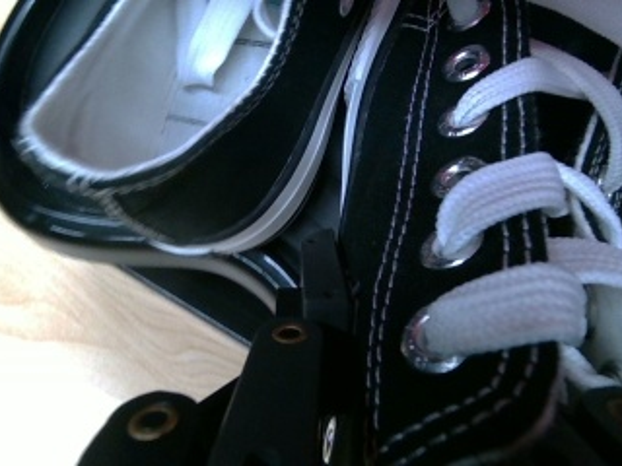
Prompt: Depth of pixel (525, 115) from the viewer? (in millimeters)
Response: About 79 millimeters.

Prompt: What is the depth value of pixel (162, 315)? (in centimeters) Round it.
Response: About 26 centimeters.

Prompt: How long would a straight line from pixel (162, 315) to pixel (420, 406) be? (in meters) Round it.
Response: About 0.22 meters.

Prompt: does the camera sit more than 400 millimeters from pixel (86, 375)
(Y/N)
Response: N.

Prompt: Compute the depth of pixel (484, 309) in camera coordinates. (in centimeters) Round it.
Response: About 6 centimeters.

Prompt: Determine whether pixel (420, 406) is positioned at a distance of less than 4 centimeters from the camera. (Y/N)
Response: N.

